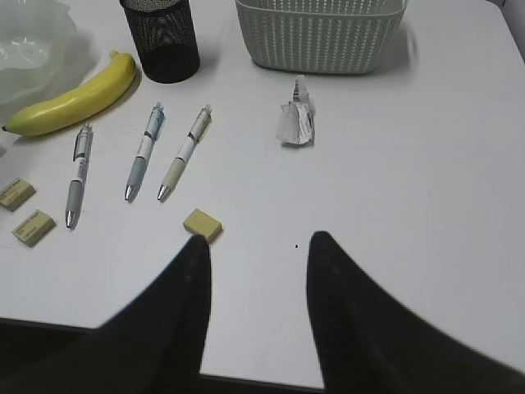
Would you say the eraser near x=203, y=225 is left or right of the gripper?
left
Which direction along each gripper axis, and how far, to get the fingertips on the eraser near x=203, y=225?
left by 0.050 m / down by 0.121 m / forward by 0.230 m
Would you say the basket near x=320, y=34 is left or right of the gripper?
right
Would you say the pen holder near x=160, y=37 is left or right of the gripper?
left
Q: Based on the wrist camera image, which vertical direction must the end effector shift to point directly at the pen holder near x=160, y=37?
up
